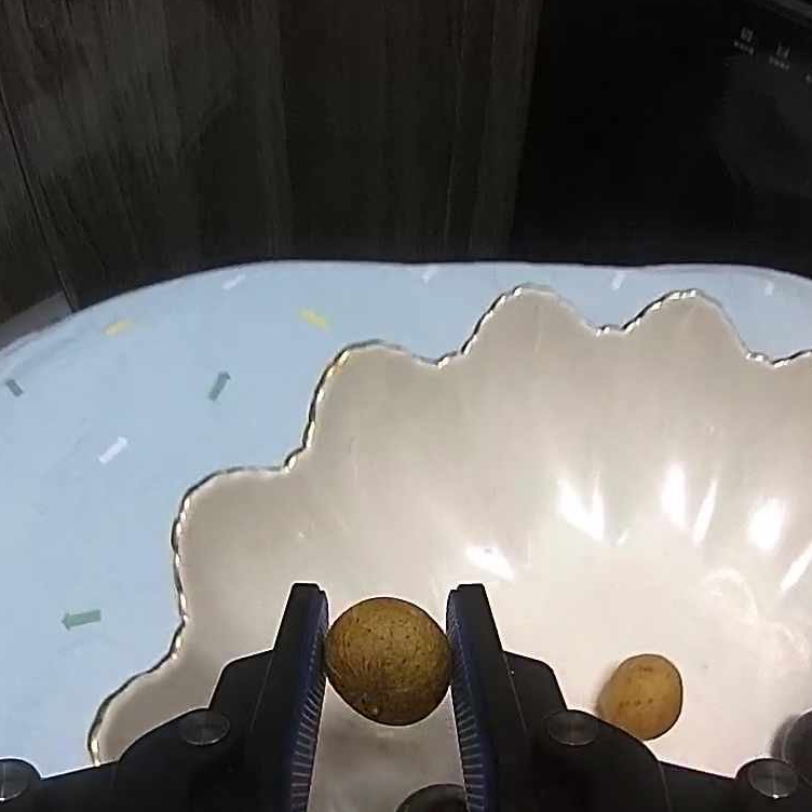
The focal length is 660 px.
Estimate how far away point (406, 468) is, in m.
0.20
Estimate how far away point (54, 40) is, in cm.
27.6
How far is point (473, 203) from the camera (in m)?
0.63
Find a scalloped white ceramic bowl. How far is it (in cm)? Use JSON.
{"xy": [610, 393], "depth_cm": 21.6}
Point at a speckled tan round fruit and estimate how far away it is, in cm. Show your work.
Position in the image: (388, 660)
Edges: (345, 703), (432, 616)
Span in the image = √((432 - 345)² + (703 - 616)²) = 123 px
Actual span ≈ 2.1 cm
Depth = focal length · actual span / span in the image = 660 · 2.1 / 123 = 11.3 cm
